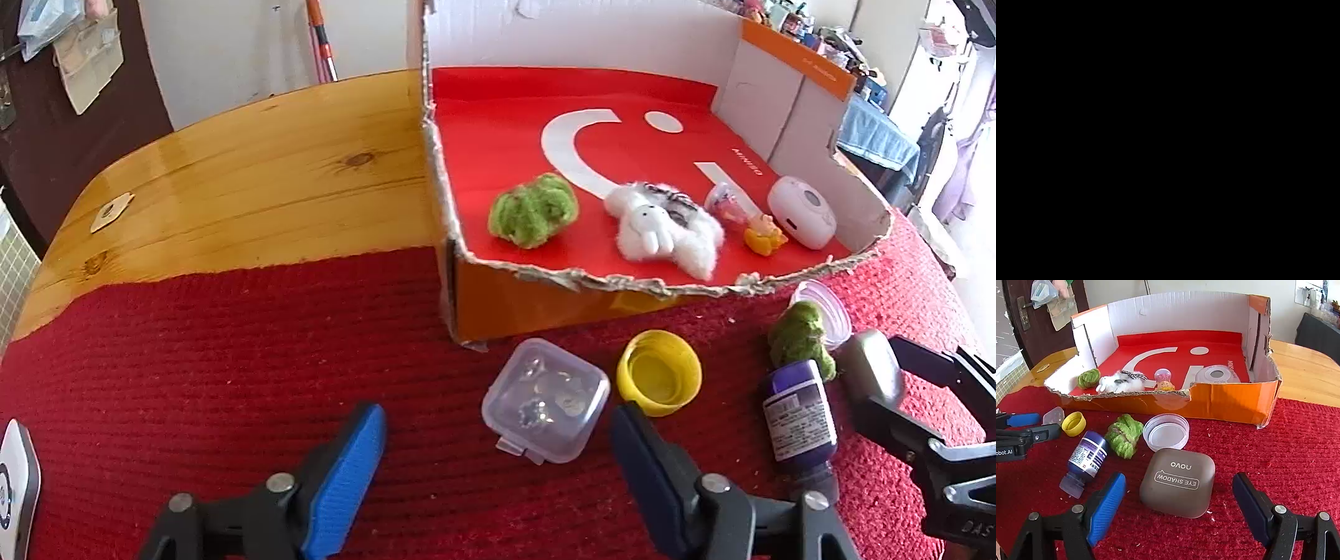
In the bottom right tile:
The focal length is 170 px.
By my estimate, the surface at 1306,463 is 12.6cm from the camera.
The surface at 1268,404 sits 14.3cm from the camera.
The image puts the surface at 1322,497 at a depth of 9.8cm.
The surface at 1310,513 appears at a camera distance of 9.3cm.
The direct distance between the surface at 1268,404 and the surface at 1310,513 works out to 11.2cm.
